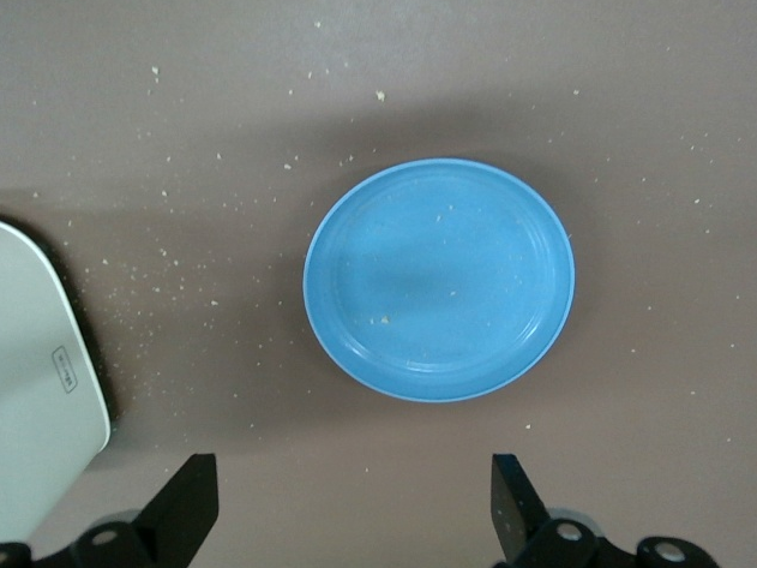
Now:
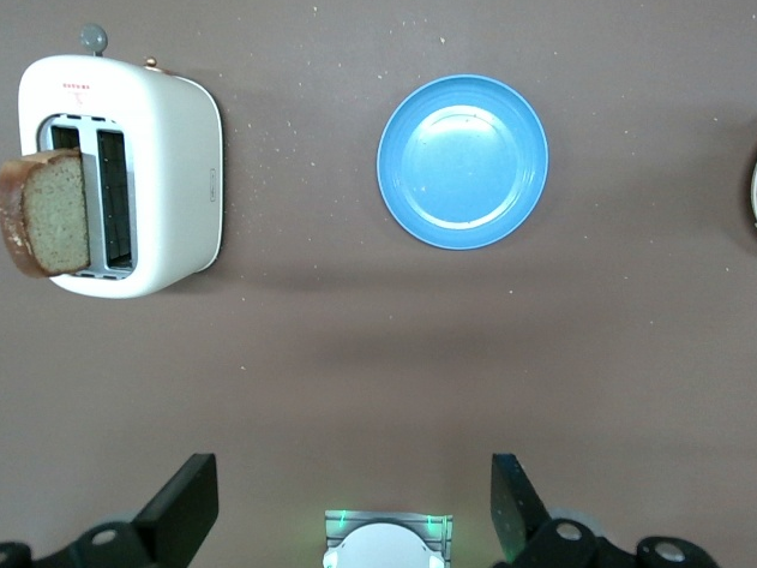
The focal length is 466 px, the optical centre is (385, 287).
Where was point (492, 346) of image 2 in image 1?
hidden
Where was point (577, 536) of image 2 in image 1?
on the gripper
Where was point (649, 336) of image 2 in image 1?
[727, 455]
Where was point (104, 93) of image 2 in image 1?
out of view
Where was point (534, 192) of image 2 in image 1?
[555, 313]
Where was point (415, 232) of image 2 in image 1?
[381, 383]
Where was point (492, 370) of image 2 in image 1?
hidden
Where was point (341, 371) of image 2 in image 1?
[314, 530]
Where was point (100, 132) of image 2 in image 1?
out of view
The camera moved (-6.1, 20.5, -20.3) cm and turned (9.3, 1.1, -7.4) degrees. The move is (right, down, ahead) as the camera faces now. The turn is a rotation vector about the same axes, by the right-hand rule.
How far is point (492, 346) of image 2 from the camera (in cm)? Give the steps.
Same point in image 1: hidden, so can't triangulate
Estimated depth ≈ 62.9 cm
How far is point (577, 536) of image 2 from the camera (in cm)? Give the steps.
Same point in image 1: it moves with the camera, so can't triangulate
Estimated depth ≈ 10.1 cm
